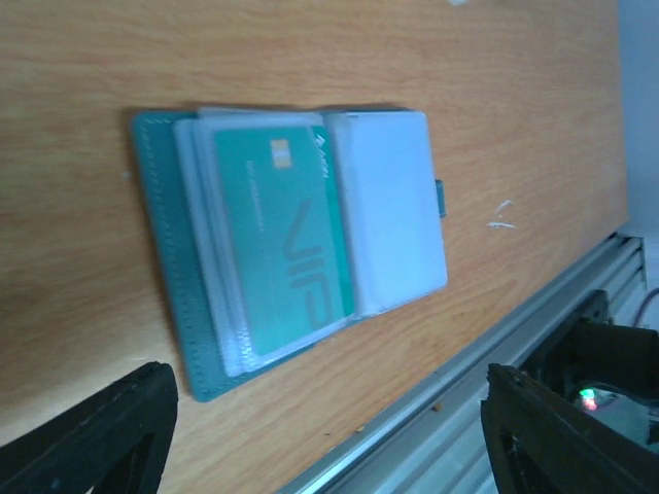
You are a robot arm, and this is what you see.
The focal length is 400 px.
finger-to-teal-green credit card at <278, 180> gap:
8.8 cm.
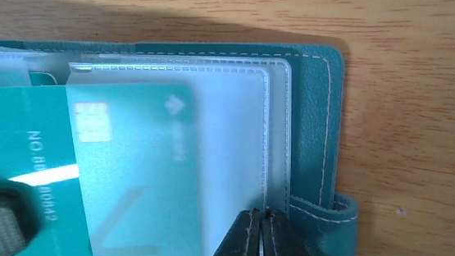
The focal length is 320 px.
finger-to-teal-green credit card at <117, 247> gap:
4.3 cm.
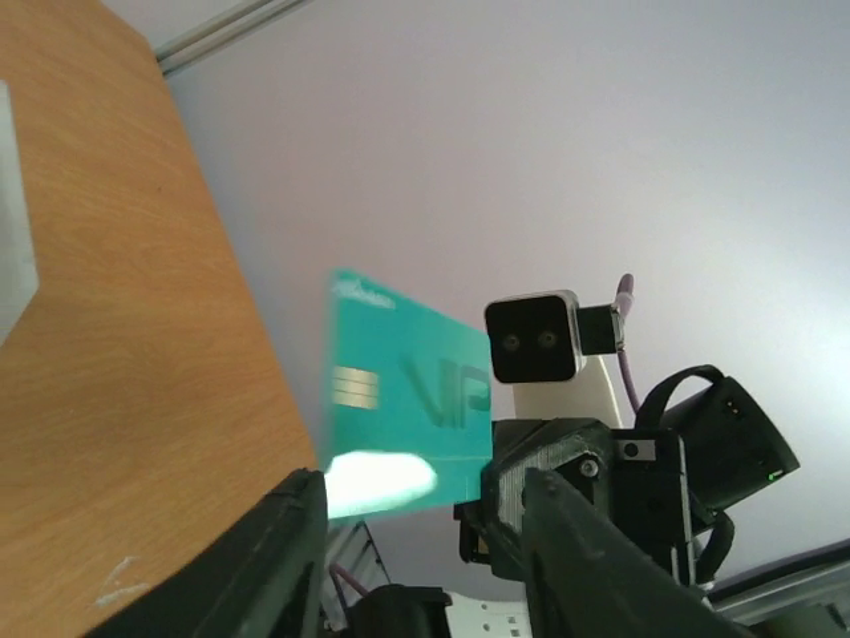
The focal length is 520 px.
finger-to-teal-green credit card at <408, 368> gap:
4.4 cm.
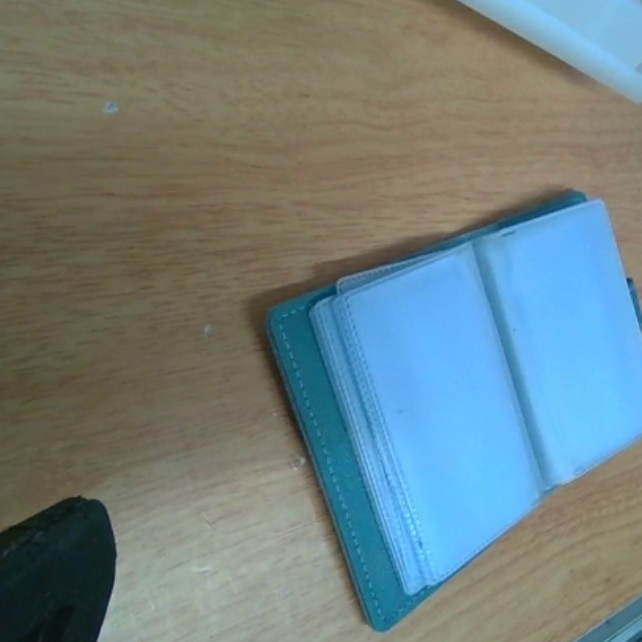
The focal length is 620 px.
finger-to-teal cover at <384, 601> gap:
10.2 cm.
